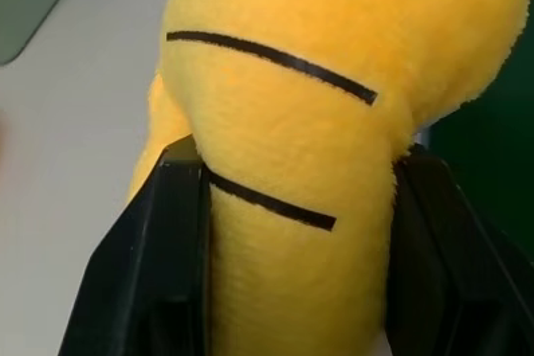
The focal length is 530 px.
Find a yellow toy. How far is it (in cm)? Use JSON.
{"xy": [349, 0], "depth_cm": 7.1}
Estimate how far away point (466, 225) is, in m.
0.07
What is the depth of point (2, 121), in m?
0.47
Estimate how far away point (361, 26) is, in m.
0.07
